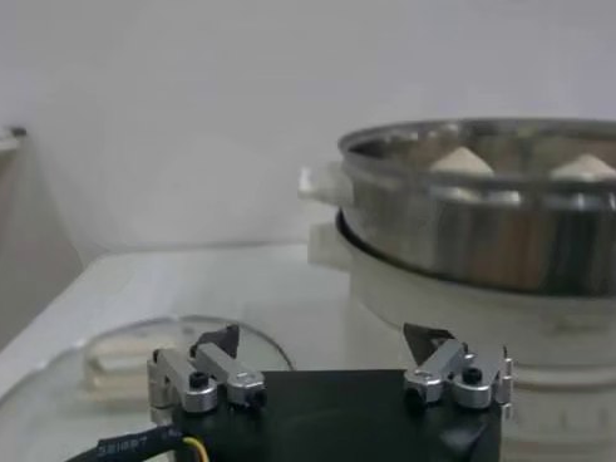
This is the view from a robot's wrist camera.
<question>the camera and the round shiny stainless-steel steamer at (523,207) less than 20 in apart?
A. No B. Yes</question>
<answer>B.</answer>
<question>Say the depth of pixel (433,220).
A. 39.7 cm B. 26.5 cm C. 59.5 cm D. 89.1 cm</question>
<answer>B.</answer>
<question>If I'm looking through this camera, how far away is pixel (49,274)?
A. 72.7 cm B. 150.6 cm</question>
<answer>A.</answer>
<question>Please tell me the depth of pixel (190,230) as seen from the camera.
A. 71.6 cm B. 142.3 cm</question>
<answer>A.</answer>
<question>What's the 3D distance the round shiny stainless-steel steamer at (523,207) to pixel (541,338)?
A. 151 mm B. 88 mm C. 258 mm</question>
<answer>B.</answer>
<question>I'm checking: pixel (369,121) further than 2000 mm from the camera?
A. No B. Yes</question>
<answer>A.</answer>
